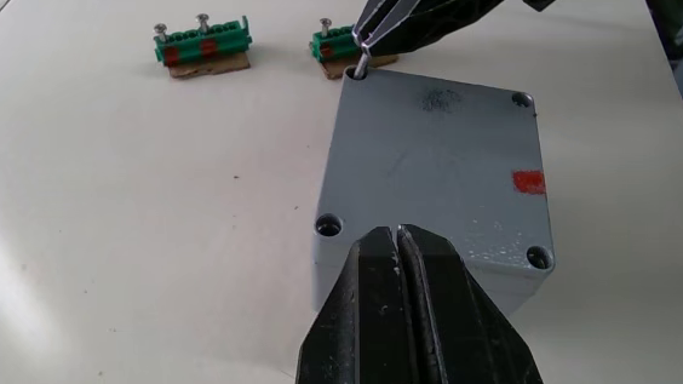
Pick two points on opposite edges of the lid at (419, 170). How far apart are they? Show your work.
Actual size: about 7.0 cm
Opposite edges: (327, 165), (543, 177)
Size in pixels = sqrt((543 - 327)^2 + (177 - 165)^2) = 216 px
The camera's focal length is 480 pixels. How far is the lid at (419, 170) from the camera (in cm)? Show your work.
Depth = focal length * actual size / size in pixels = 480 * 7.0 / 216 = 15.6 cm
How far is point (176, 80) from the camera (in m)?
0.245
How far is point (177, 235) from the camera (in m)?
0.196
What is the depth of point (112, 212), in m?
0.200
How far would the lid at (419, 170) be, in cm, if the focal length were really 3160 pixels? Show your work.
Depth = focal length * actual size / size in pixels = 3160 * 7.0 / 216 = 102.4 cm
